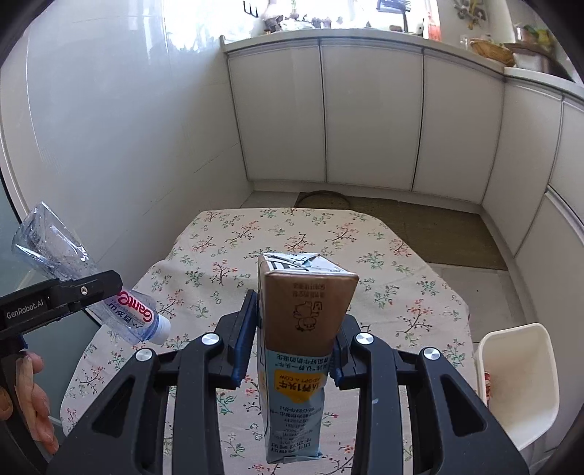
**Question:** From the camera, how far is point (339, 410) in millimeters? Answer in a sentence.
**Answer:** It's about 203 mm away.

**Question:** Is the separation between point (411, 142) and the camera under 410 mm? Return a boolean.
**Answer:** false

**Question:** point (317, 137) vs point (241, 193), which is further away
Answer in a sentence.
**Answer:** The more distant is point (241, 193).

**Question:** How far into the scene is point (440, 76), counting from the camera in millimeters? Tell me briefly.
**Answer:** Approximately 525 mm.

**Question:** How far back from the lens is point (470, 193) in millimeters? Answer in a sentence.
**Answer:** It's 779 mm away.

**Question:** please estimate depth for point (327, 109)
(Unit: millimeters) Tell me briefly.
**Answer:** Approximately 773 mm.

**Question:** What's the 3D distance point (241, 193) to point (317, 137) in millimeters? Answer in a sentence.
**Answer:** It's about 451 mm.

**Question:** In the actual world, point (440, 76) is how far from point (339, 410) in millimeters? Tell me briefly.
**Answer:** approx 1022 mm

